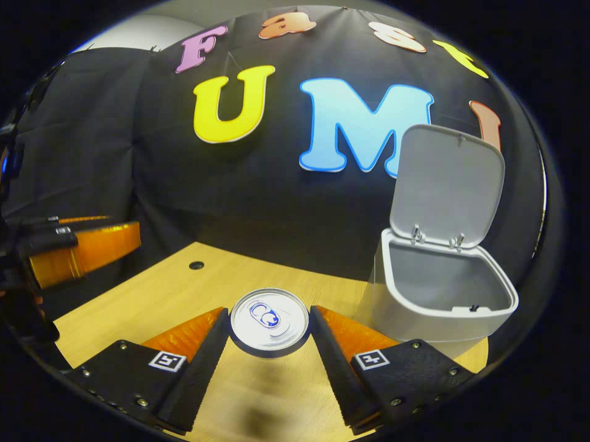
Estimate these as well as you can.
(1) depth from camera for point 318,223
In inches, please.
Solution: 21.2
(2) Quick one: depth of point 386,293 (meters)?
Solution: 0.172
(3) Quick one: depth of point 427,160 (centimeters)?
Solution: 23.0
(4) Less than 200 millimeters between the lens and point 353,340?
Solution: Yes
